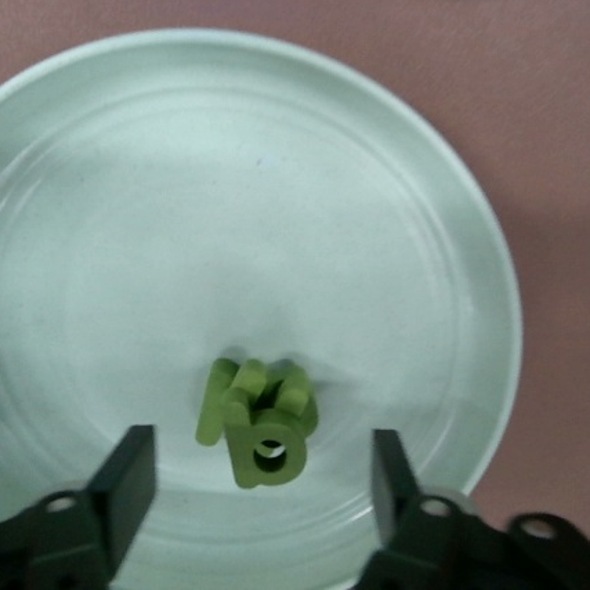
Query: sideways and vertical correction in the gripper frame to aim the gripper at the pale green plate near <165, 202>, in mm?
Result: left: 33, then up: 81
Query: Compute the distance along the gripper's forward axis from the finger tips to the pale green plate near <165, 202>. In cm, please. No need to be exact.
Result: 2
